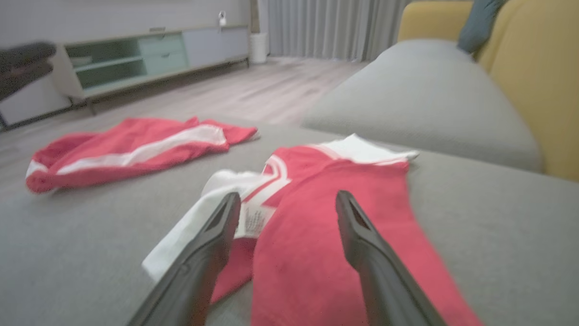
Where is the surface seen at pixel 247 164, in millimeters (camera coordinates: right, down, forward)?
(-61, 2, 343)

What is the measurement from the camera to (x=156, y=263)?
0.487 feet

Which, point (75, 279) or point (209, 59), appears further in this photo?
point (209, 59)

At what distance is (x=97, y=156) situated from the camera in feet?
1.104

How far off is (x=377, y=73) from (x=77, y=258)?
101.0cm

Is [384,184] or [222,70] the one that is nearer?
[384,184]

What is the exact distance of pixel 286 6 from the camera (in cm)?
368.2

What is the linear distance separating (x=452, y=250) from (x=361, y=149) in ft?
0.678

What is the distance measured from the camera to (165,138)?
378 mm

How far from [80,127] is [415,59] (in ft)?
6.849

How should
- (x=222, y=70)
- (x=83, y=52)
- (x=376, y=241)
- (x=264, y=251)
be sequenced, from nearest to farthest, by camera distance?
(x=376, y=241)
(x=264, y=251)
(x=83, y=52)
(x=222, y=70)

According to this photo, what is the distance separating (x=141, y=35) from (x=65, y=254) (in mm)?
2210

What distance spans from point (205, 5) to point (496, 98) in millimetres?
3066

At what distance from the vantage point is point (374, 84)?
781mm

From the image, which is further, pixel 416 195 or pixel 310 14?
pixel 310 14

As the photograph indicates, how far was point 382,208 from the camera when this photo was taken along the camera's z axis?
18.2 centimetres

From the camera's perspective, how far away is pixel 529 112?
63.5cm

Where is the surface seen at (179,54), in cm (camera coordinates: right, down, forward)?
(-102.8, -101.4, 225.1)

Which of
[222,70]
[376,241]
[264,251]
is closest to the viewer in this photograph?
[376,241]

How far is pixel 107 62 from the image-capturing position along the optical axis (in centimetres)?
178.9

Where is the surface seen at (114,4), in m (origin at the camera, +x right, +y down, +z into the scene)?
(-1.471, -1.332, 1.974)

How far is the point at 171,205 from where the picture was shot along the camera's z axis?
274 millimetres

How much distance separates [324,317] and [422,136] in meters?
0.514
